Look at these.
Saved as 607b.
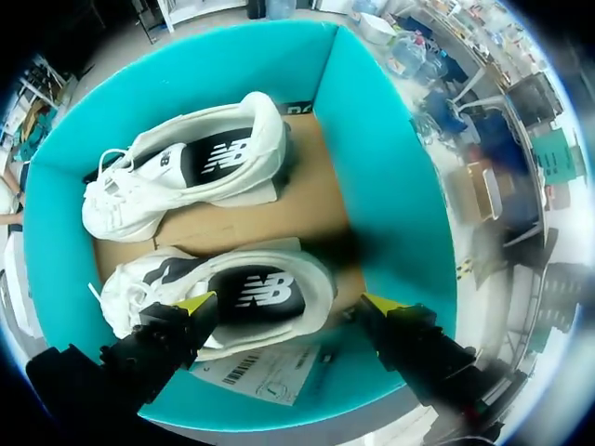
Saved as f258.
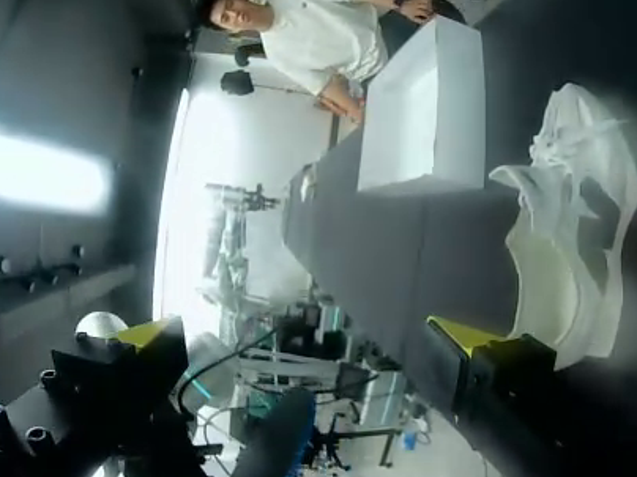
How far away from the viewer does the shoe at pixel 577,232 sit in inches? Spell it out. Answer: nine inches
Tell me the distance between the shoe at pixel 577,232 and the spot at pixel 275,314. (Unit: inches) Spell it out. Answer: one hundred sixty-two inches
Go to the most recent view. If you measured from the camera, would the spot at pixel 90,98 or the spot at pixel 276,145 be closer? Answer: the spot at pixel 90,98
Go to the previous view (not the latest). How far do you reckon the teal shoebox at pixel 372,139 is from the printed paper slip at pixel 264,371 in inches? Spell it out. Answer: eight inches
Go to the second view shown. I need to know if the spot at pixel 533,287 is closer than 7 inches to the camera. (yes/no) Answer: no
